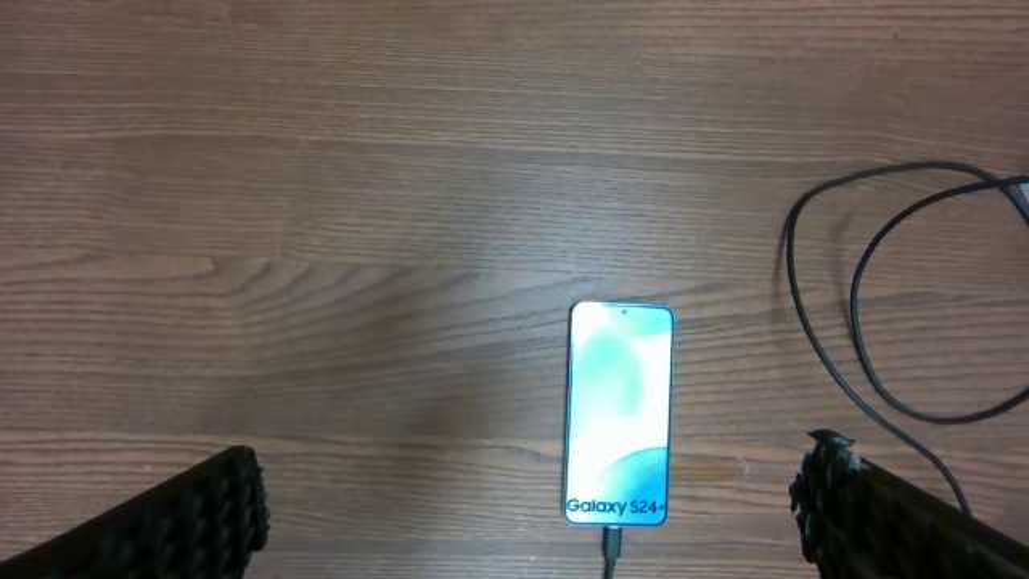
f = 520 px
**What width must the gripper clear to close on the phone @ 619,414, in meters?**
0.073

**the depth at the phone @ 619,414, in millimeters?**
372

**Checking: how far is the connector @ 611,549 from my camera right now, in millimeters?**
373

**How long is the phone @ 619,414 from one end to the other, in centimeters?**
15.6

